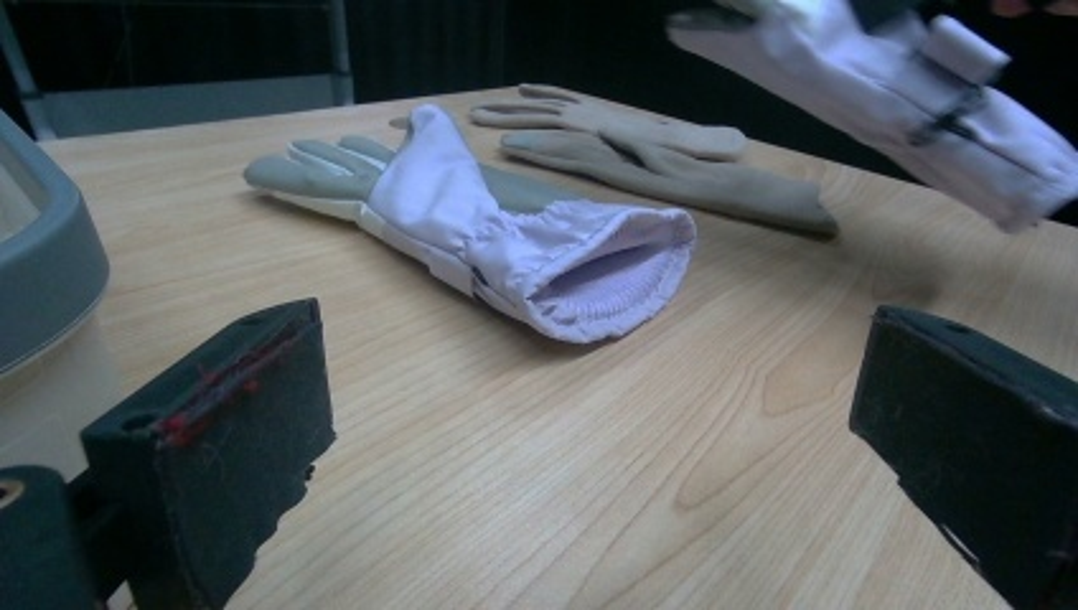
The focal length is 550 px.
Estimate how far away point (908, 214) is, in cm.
38.9
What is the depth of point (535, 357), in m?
0.215
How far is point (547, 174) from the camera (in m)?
0.398
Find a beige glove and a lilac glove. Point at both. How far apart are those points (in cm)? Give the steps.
Beige glove: pixel (552, 108), depth ≈ 50.9 cm
Lilac glove: pixel (893, 82), depth ≈ 23.4 cm
Offset across the image ≈ 16.3 cm
Depth offset = 50.9 − 23.4 = 27.5 cm
Straight-line distance = √(offset across the image² + depth offset²) = √(16.3² + 27.5²) = 32.0 cm
